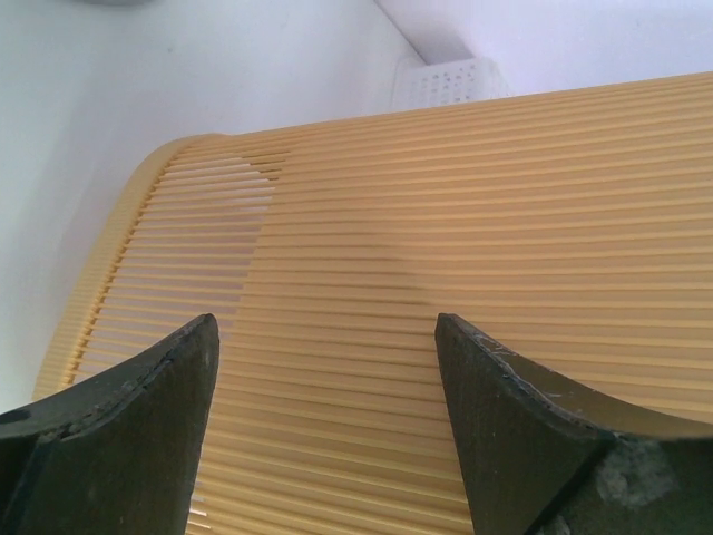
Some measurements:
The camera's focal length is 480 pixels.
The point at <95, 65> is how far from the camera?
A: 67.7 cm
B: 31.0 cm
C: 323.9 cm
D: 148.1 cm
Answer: B
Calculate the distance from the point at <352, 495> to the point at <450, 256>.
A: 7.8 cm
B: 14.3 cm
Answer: A
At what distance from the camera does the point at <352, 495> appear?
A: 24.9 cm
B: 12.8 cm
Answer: B
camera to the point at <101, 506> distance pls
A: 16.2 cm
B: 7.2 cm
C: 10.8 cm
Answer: B
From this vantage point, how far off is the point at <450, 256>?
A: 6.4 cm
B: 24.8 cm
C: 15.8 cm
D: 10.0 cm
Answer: C
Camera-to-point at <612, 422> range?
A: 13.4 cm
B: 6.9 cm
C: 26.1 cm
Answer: B
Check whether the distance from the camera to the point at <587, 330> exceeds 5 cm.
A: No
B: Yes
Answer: B
